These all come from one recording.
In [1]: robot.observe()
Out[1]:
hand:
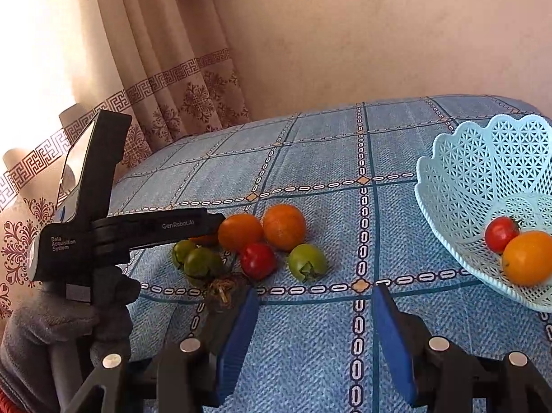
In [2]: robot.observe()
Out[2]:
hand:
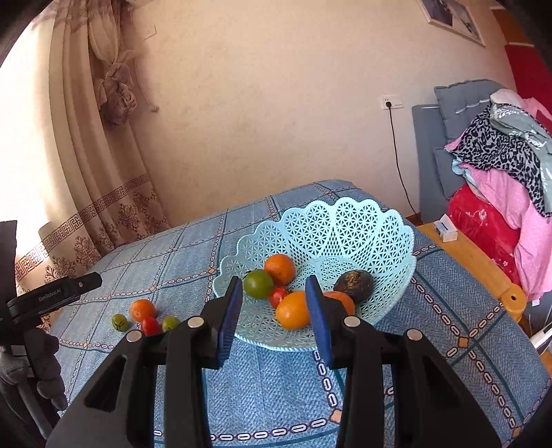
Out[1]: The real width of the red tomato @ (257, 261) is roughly 3 cm.
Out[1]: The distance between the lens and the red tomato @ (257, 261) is 21 cm.
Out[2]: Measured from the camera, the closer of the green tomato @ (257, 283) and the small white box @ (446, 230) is the green tomato.
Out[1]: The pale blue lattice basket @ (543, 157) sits 20 cm from the camera.
